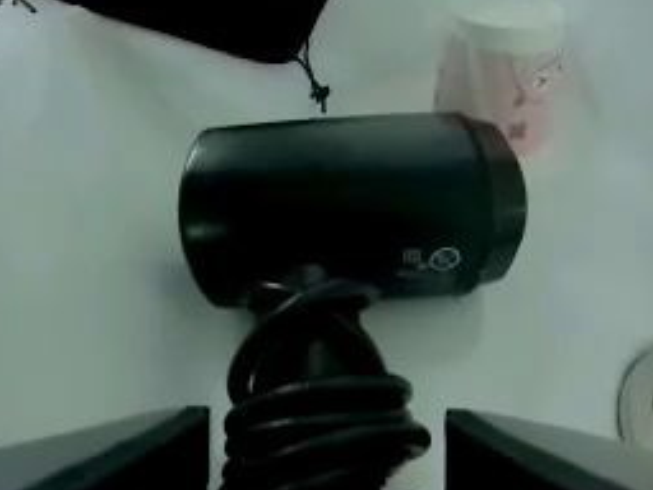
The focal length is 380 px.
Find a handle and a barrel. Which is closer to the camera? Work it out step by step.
Handle: at (312, 452), depth ≈ 8.2 cm
Barrel: at (353, 207), depth ≈ 12.6 cm
Comparison: 8.2 < 12.6
Answer: handle
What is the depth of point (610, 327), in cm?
13.6
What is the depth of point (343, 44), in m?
0.255
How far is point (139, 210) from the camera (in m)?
0.194
